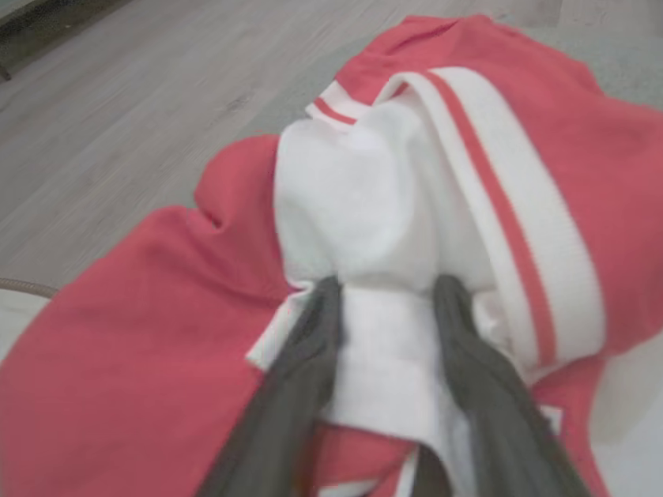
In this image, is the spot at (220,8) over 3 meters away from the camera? No.
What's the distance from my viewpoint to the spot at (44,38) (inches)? 56.0 inches.
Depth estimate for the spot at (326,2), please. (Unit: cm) 124.6 centimeters.
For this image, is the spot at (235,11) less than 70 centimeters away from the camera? No.
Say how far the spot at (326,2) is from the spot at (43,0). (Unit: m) 0.887 meters.
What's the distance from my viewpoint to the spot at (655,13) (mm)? 891 millimeters.
